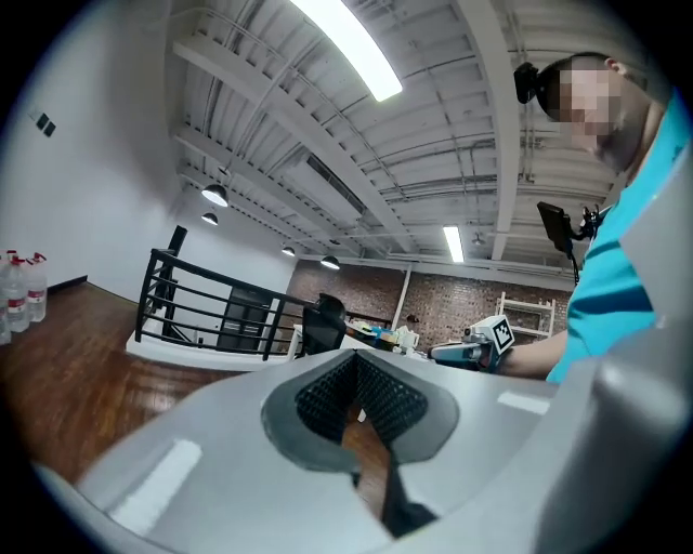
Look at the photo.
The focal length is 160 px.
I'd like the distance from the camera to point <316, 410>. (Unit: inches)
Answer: 2.5in.
